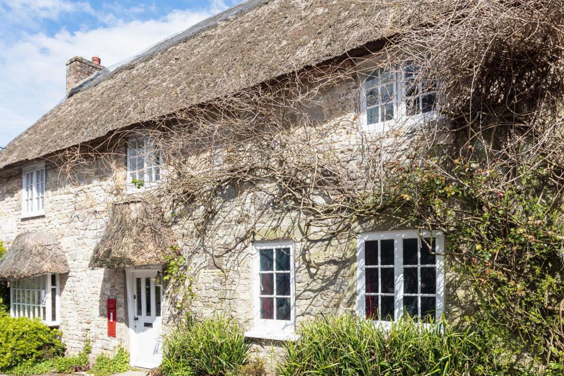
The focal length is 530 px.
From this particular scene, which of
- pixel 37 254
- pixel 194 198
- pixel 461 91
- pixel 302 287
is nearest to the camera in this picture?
pixel 461 91

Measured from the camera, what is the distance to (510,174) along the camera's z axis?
655 cm

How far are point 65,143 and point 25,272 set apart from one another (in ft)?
10.1

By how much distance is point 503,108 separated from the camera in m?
6.79

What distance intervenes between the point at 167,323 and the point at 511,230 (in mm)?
6525

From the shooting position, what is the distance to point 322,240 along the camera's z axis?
26.7ft

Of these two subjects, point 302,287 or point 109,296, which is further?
point 109,296

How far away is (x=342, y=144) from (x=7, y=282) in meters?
10.5

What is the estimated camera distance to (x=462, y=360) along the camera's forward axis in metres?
6.40

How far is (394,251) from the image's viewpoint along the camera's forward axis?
7.50 m

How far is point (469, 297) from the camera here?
22.0 feet

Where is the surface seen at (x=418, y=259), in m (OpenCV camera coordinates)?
(1.87, 0.97, 7.28)

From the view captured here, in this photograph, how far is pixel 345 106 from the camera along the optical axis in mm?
8176

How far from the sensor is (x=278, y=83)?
8.80m

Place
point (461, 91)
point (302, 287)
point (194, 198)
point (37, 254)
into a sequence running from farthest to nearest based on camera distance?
point (37, 254) → point (194, 198) → point (302, 287) → point (461, 91)

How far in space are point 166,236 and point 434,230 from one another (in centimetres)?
519

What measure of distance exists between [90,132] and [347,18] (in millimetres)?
6332

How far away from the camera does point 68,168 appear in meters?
12.3

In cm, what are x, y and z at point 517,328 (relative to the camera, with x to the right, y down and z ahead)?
(279, 167, 631)

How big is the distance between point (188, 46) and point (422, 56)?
7.69 metres

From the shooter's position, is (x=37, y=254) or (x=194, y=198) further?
(x=37, y=254)

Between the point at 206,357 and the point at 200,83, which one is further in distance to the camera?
the point at 200,83

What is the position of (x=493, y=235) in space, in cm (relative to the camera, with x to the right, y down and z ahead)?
(256, 58, 648)
